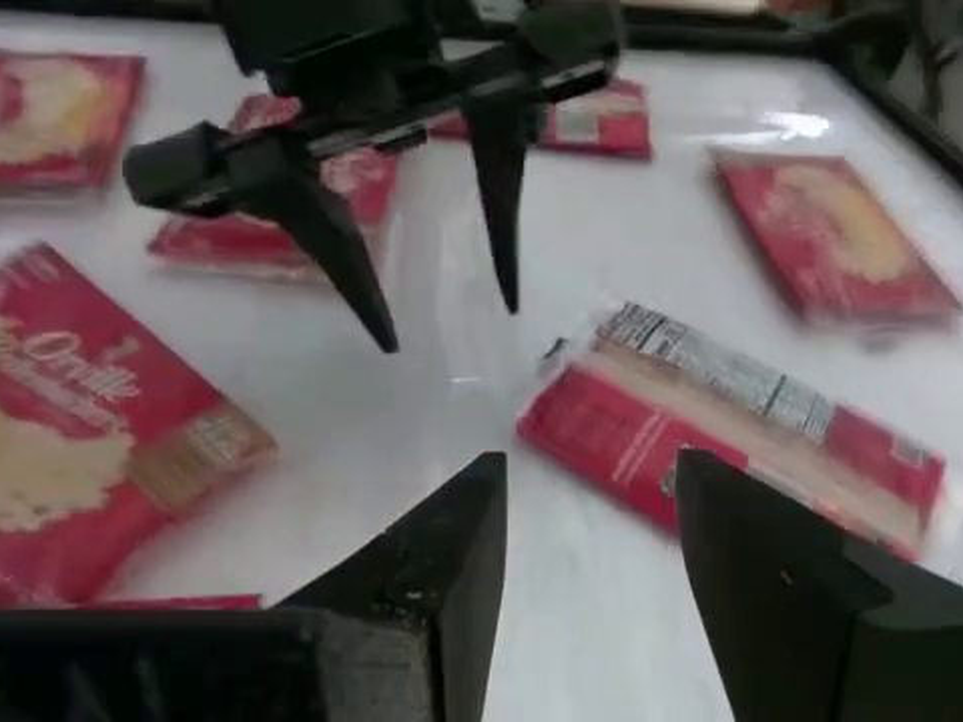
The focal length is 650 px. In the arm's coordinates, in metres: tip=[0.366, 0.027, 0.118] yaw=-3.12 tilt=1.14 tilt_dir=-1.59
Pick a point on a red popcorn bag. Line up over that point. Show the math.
Red popcorn bag: pixel (63, 438)
Where the gripper would land: (529, 705)
Offset right in the picture ≈ -0.163 m
Offset up in the picture ≈ 0.075 m
Picture right, in the arm's axes = (cos(yaw), sin(yaw)) = (cos(-3.12), sin(-3.12)) = (-1.000, -0.022)
Picture up, in the arm's axes = (-sin(yaw), cos(yaw)) = (0.022, -1.000)
Move = offset right * picture right + offset up * picture up = -0.163 * (-1.000, -0.022) + 0.075 * (0.022, -1.000) = (0.165, -0.071) m
Target = tip + move = (0.366, 0.027) + (0.165, -0.071) = (0.531, -0.044) m
Distance to move = sqrt(0.165^2 + (-0.071)^2) = 0.180 m
Lined up before the move (within 0.02 m)? 0.180 >= 0.02, so no
